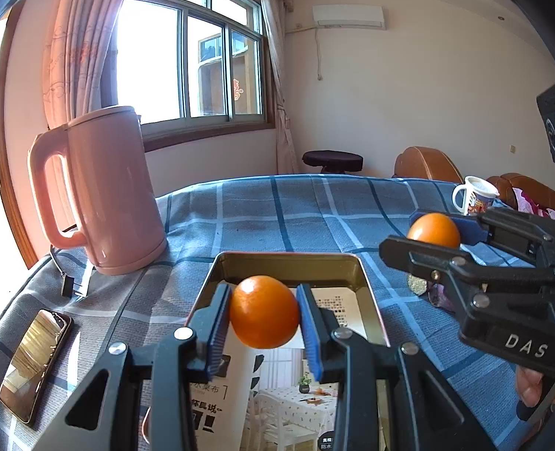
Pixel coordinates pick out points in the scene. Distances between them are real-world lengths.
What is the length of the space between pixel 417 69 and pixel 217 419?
2.851 meters

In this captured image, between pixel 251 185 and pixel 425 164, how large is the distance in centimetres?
130.3

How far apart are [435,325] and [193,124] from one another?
155.8 cm

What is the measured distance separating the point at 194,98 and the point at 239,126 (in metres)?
0.473

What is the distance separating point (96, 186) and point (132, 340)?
196mm

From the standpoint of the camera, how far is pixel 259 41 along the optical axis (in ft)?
5.821

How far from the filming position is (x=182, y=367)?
0.189ft

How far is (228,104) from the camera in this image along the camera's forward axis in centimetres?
164.5

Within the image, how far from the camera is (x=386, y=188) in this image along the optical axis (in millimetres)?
452

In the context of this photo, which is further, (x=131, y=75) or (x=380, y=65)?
(x=380, y=65)

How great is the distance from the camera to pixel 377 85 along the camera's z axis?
1936mm

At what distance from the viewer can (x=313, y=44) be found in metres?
1.956

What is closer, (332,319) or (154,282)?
(332,319)

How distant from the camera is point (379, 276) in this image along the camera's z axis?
0.261 meters

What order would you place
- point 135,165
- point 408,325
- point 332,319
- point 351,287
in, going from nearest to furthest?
point 332,319
point 408,325
point 351,287
point 135,165

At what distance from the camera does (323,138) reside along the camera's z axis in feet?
7.987

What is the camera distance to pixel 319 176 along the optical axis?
0.457 metres

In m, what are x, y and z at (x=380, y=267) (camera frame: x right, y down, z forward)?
(0.137, 0.054, 0.276)

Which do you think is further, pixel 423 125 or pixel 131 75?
pixel 423 125

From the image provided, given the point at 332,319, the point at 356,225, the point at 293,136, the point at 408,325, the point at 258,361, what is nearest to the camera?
the point at 332,319

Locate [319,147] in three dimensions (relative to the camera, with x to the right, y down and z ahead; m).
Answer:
(0.498, -0.910, 2.494)

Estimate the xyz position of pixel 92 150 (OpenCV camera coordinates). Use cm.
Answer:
(-22.6, -9.6, 19.9)

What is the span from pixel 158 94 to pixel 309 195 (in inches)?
48.04
